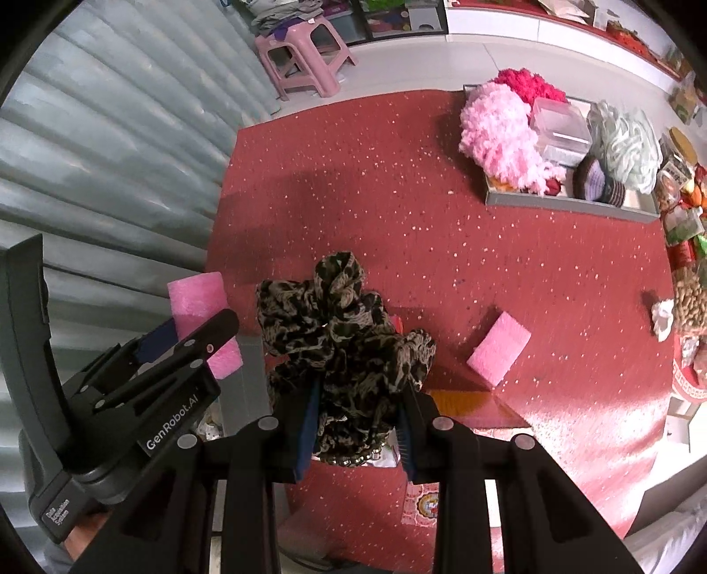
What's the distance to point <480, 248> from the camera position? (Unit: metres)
0.290
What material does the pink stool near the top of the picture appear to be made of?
Plastic
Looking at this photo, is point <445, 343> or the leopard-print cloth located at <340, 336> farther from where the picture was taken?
point <445, 343>
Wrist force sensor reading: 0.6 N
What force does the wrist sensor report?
0.6 N
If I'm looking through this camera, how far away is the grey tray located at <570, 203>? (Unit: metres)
0.236
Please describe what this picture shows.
Black grippers are working above a speckled red surface, with a bunched leopard-print fabric item in the foreground and a tray of assorted fluffy and small household items towards the upper right.
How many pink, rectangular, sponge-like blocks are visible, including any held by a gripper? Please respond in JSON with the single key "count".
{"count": 2}
